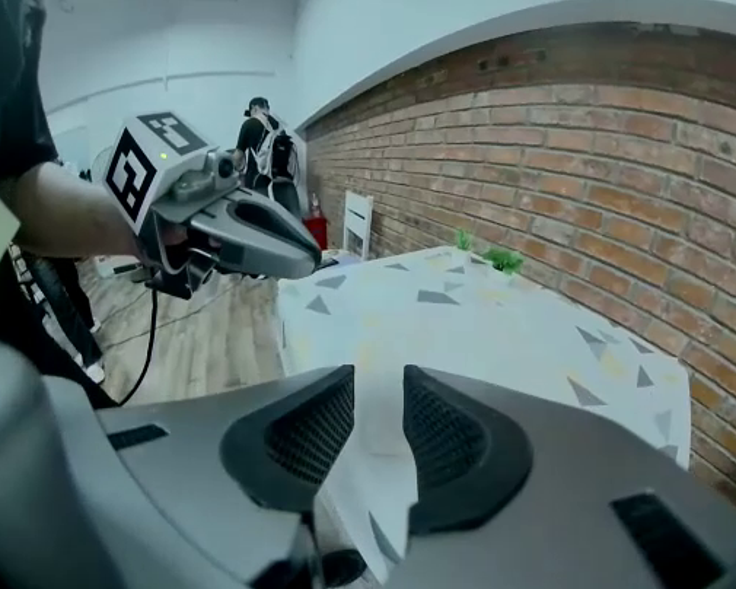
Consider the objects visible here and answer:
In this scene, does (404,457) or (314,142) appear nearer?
(404,457)

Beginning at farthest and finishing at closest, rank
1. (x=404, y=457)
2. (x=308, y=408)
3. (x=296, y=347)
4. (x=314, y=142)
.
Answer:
(x=314, y=142), (x=296, y=347), (x=404, y=457), (x=308, y=408)

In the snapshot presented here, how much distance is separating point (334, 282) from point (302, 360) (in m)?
0.240

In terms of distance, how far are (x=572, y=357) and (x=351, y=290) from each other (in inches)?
18.05

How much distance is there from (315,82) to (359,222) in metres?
1.238

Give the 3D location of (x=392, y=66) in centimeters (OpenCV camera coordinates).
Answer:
(8.3, -86.5, 57.6)

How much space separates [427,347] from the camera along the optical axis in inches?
13.77

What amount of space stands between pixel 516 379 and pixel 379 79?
1199 mm

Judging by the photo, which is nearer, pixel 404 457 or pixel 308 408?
pixel 308 408

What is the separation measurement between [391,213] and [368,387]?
946 mm

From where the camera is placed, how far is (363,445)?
224mm

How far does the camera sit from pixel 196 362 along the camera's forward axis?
116.1cm

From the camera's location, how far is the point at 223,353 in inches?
49.29

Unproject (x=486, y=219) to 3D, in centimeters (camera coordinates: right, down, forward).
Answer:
(37.1, -22.9, 60.8)

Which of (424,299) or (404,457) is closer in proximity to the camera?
(404,457)

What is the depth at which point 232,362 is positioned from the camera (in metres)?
1.208

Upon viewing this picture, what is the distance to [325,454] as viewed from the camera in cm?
9.4

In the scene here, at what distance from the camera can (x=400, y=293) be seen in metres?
0.489

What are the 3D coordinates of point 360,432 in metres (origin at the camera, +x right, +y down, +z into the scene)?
(-0.010, 0.158, 0.237)

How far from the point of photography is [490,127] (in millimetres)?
482

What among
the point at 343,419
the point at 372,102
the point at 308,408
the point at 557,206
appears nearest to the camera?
the point at 308,408

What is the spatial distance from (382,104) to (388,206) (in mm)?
540

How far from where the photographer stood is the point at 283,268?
16.6 cm
